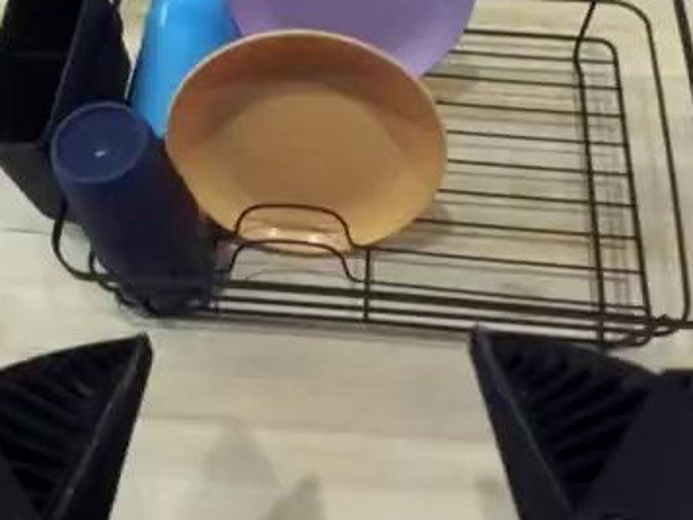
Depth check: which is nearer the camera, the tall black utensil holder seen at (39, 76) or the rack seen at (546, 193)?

The tall black utensil holder

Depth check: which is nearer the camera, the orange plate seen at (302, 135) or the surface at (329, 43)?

The surface at (329, 43)

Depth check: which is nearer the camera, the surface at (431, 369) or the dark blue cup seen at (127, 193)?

The dark blue cup seen at (127, 193)

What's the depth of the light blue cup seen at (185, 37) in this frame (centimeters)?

49.7 centimeters

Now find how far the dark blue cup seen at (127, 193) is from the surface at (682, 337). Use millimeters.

384 millimeters

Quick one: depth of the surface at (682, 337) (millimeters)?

508 millimeters

